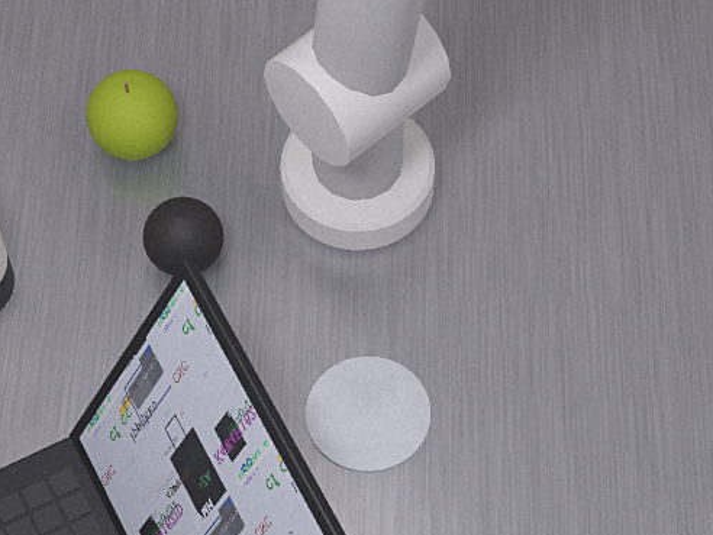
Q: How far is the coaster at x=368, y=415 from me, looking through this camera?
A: 1.3 m
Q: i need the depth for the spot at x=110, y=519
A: 1.2 m
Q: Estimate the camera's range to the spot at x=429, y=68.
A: 1.2 m
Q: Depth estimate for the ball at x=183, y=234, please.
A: 1.3 m
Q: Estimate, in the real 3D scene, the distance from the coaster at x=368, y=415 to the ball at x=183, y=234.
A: 0.2 m
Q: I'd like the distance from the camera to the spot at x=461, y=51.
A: 1.4 m
